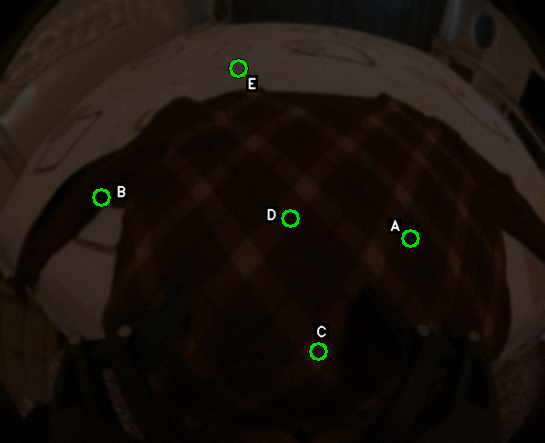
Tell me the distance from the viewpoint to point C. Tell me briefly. 10.7 cm.
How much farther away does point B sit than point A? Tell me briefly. That's about 2.3 cm.
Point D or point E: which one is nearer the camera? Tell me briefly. The nearer one is point D.
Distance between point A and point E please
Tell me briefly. I'd say 42.6 cm.
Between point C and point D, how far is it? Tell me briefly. It's about 9.3 cm.
